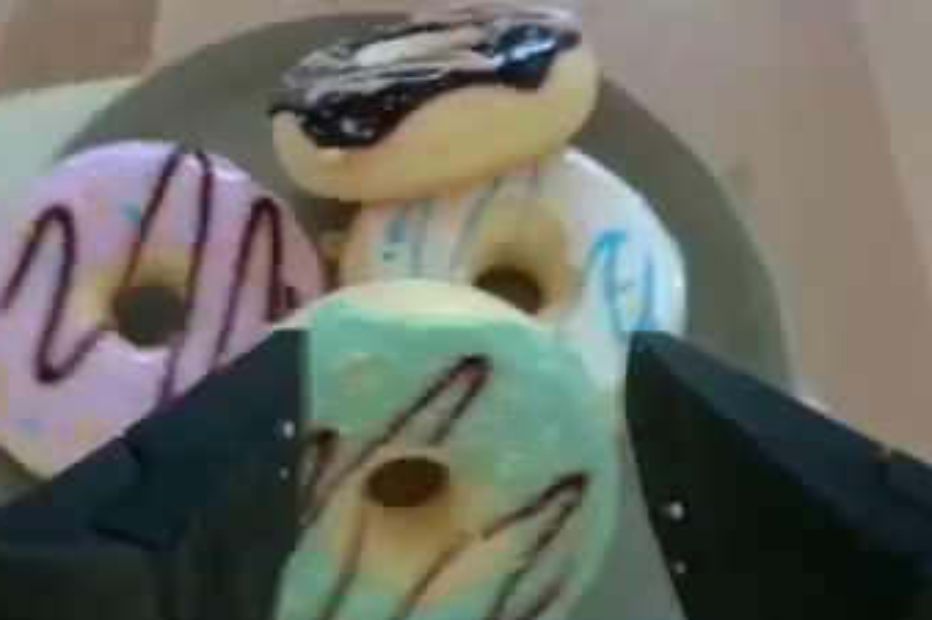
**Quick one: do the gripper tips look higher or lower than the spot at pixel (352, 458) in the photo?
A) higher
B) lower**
A)

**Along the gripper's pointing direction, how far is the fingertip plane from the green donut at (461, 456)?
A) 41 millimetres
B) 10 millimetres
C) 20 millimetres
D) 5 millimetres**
A)

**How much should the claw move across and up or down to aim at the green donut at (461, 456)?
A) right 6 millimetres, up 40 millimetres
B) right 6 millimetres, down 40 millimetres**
B)

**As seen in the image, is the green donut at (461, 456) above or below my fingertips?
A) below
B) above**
A)

